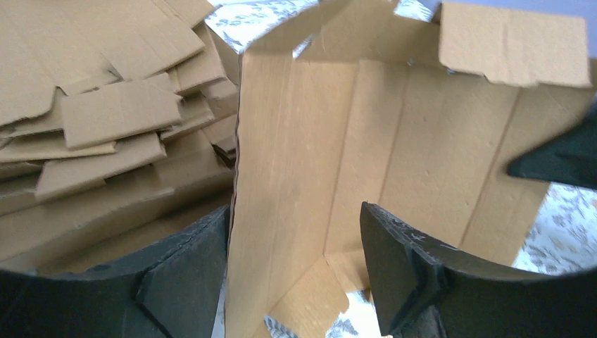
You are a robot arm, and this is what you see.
Input: Find a panel. Give the pixel, then the depth in cm.
Output: column 394, row 141, 26.0 centimetres
Input: Pixel column 453, row 163 is how far from the camera (cm)? Digits only.
Output: 26.2
Input: Estimate depth: pixel column 314, row 317. (in cm) Digits only.
Output: 23.7
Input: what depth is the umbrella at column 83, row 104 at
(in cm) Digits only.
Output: No umbrella visible
